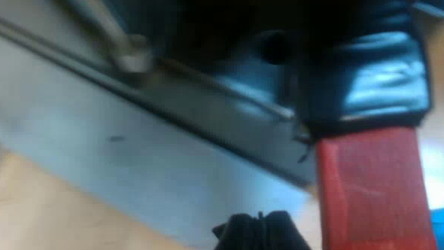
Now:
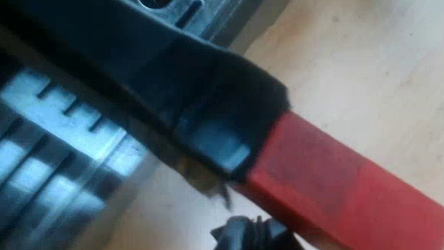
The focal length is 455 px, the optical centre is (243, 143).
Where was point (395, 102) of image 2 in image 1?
out of view
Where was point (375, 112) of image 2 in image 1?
out of view
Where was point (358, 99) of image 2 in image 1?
out of view
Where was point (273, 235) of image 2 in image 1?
on the gripper
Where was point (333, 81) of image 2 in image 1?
out of view
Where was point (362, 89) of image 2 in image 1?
out of view
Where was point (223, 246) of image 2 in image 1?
on the gripper
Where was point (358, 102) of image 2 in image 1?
out of view
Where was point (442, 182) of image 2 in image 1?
out of view
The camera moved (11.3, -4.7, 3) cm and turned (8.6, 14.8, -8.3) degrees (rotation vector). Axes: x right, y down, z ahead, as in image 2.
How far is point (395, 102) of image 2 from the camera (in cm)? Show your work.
Match in image 1: out of view, so can't triangulate
Depth ≈ 29.4 cm
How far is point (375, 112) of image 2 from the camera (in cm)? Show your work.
Match in image 1: out of view, so can't triangulate
Depth ≈ 29.0 cm
